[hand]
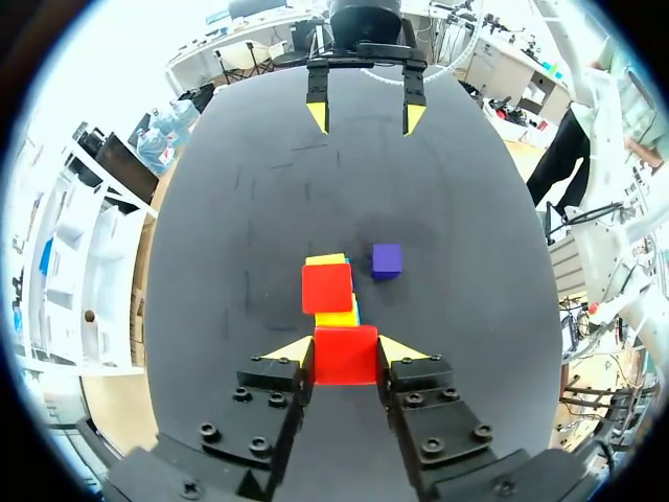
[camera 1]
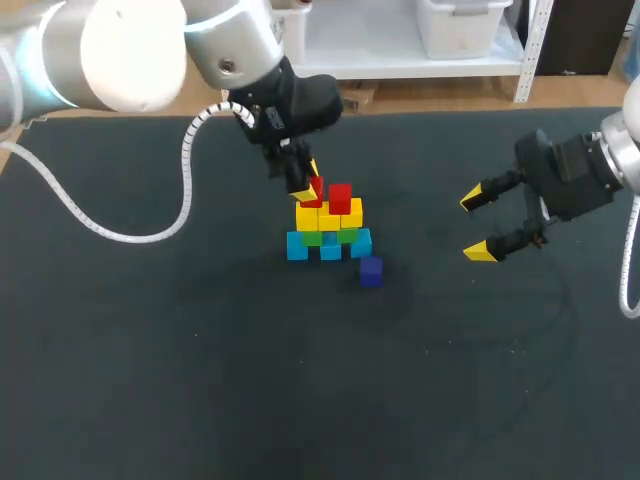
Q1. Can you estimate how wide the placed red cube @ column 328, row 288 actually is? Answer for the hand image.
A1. 3.0cm

